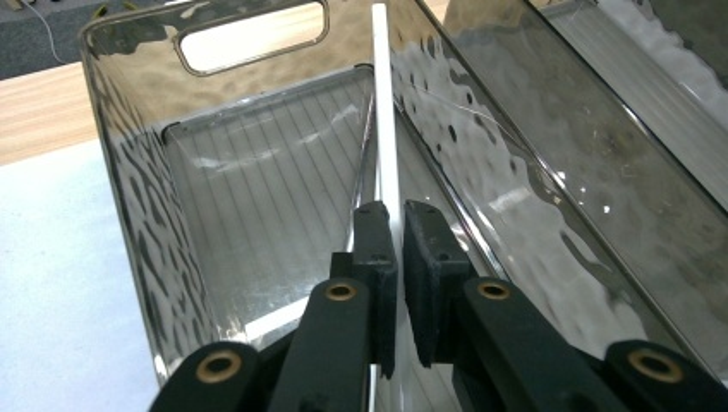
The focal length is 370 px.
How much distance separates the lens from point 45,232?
202 mm

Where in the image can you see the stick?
[385,146]

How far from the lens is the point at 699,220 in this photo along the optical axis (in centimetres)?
14.9

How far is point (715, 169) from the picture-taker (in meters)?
0.24

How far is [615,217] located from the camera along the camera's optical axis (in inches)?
7.31

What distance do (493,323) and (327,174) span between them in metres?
0.17

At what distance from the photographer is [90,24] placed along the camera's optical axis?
167 millimetres

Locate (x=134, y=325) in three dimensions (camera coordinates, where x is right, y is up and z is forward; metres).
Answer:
(-0.114, -0.059, 0.185)

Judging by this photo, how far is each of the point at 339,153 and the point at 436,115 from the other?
0.208ft

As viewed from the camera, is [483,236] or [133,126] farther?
[483,236]

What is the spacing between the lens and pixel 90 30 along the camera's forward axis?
0.549 feet

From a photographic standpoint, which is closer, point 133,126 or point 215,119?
point 133,126

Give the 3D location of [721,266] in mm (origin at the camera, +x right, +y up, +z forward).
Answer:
(143, -24, 148)

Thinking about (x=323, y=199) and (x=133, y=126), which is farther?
(x=323, y=199)

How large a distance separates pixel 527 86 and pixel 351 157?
109mm

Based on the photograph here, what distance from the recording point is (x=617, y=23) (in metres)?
0.30

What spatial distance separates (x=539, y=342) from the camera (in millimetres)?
56

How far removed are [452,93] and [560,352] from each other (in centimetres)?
15.5
